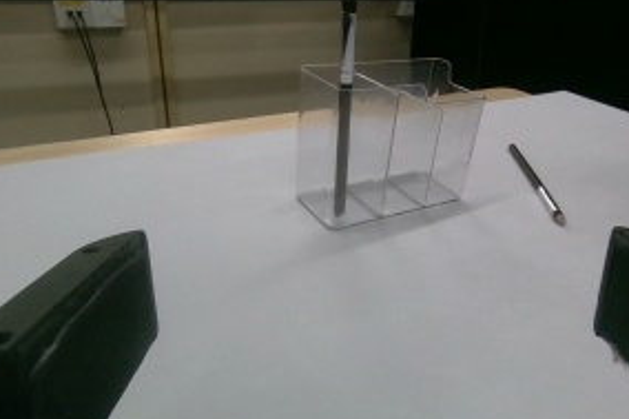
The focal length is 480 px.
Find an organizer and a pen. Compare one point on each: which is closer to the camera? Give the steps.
Organizer: at (415, 111), depth ≈ 32.1 cm
Pen: at (537, 185), depth ≈ 42.0 cm
Depths: 32.1 < 42.0
Closer to the camera: organizer
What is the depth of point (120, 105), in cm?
143.9
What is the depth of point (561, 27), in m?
1.27
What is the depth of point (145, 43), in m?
1.40
